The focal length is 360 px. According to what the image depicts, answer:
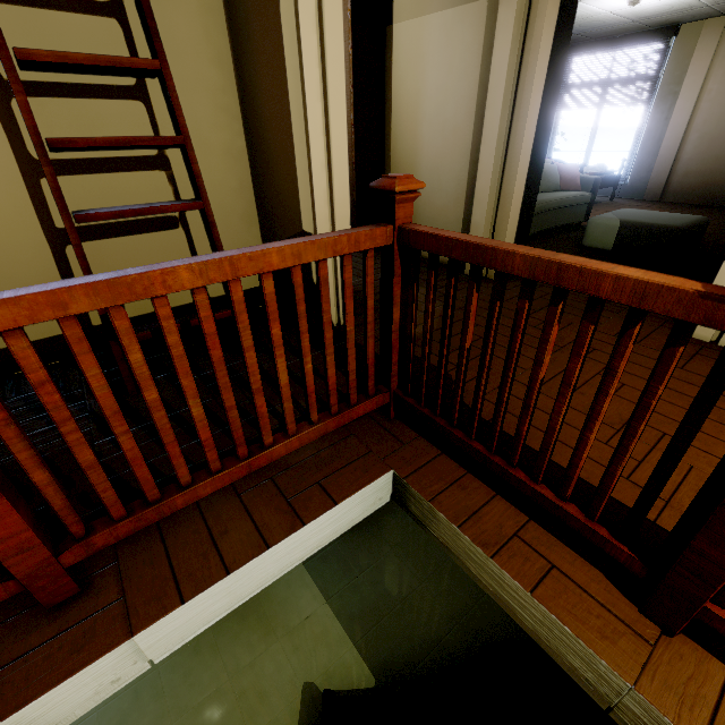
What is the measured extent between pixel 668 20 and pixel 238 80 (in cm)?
817

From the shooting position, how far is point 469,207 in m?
3.57

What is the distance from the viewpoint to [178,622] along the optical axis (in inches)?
44.6

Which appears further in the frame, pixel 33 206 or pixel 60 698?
pixel 33 206

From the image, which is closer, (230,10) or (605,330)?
(230,10)

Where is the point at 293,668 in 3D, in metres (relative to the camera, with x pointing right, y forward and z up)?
(-0.64, 3.40, -2.87)

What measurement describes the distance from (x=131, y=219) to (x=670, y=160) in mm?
9322

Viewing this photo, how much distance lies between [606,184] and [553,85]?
5.41 metres

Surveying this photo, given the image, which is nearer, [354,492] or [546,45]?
[354,492]

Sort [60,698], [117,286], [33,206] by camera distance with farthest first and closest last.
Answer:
[33,206], [60,698], [117,286]

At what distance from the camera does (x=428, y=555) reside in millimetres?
4289

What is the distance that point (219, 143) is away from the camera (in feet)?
8.01

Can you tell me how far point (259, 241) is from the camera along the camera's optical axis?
113 inches

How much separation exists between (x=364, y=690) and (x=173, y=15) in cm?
517

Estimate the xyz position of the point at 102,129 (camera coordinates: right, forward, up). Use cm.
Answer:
(-148, 207, 133)

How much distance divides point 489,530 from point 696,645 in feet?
1.90

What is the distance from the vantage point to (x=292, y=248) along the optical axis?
1135 millimetres

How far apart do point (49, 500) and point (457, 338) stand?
88.5 inches

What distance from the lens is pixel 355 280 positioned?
3639 mm

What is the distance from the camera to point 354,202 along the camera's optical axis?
4289mm

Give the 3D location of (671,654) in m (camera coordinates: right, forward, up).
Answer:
(0.84, 0.98, -0.79)

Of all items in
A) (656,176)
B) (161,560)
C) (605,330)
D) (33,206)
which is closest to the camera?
(161,560)

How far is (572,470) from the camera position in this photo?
44.2 inches
